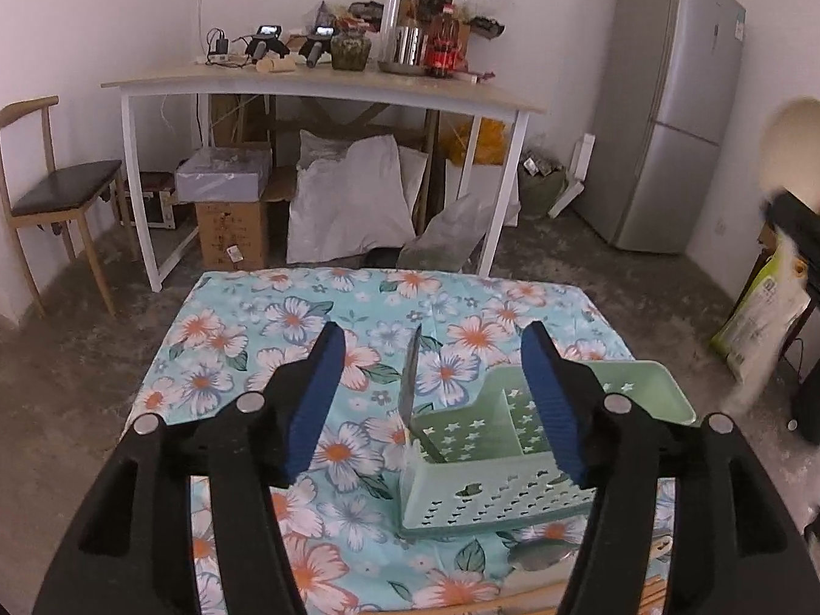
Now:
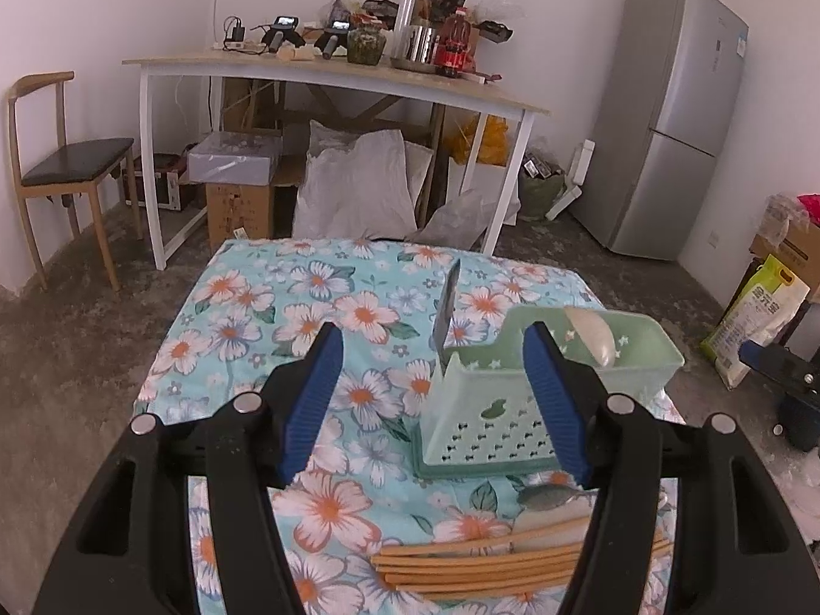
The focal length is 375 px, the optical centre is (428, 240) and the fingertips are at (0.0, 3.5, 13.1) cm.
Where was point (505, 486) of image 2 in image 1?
[495, 544]
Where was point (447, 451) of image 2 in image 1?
[428, 514]
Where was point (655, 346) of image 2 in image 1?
[661, 391]
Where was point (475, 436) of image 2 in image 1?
[459, 500]
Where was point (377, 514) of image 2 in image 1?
[353, 582]
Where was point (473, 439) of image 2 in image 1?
[457, 502]
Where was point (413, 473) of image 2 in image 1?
[395, 534]
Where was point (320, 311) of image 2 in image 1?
[294, 356]
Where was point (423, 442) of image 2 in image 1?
[402, 504]
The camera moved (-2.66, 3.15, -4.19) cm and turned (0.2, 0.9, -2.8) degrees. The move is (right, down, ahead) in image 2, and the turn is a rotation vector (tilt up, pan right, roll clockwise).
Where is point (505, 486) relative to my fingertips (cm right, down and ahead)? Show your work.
Match in image 1: (495, 544)
Lens distortion: too large to triangulate
Estimated depth ≈ 24.9 cm
Right of the camera ≈ 6.2 cm
Down from the camera ≈ 19.7 cm
From the fingertips = (right, down, depth) − fingertips = (6.2, 19.7, 24.9) − (0.0, 3.5, 13.1) = (6.2, 16.2, 11.8) cm
Between the fingers? no
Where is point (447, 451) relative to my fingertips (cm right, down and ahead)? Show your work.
Match in image 1: (428, 514)
Lens distortion: too large to triangulate
Estimated depth ≈ 23.6 cm
Right of the camera ≈ 1.4 cm
Down from the camera ≈ 15.0 cm
From the fingertips = (right, down, depth) − fingertips = (1.4, 15.0, 23.6) − (0.0, 3.5, 13.1) = (1.4, 11.5, 10.5) cm
Between the fingers? no
